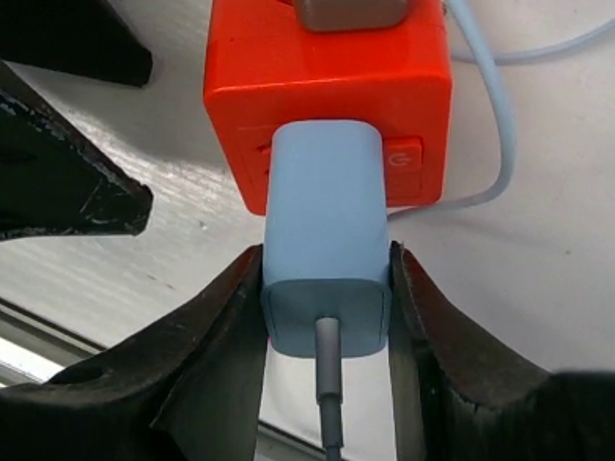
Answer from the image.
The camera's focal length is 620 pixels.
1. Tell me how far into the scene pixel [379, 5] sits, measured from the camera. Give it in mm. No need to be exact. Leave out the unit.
133
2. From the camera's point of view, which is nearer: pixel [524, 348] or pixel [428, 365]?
pixel [428, 365]
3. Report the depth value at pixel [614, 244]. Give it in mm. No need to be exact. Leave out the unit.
219
